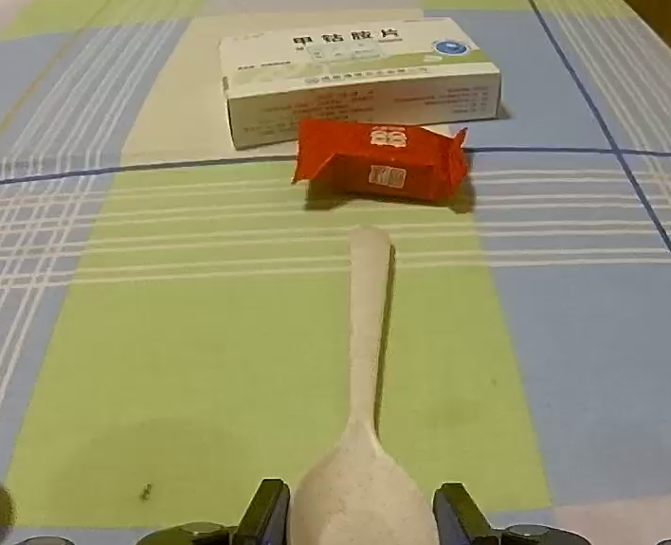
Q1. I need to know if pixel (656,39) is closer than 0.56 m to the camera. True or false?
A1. True

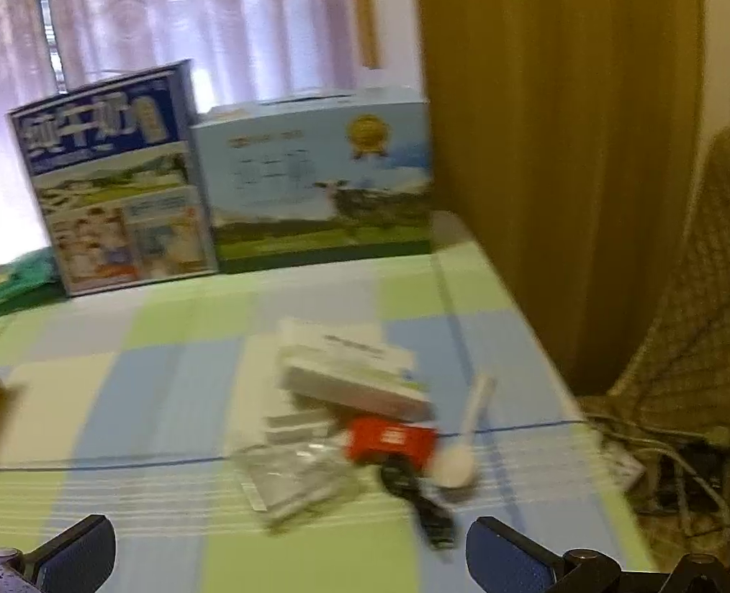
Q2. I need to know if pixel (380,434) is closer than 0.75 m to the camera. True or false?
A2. True

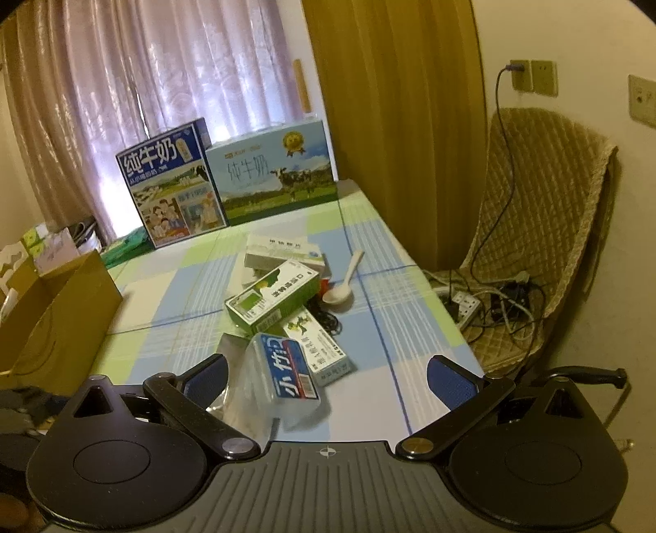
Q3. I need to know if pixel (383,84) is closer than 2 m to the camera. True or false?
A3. True

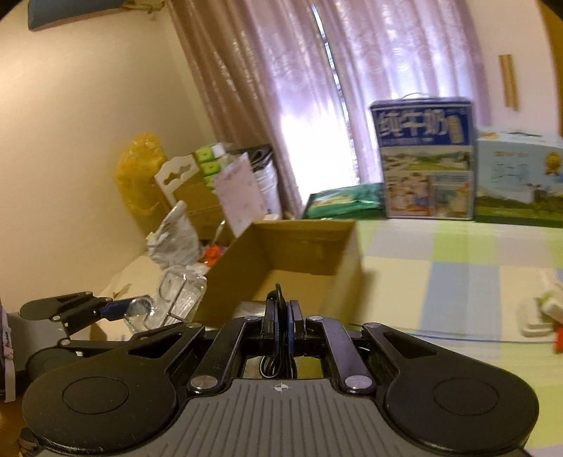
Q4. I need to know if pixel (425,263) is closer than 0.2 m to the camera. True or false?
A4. False

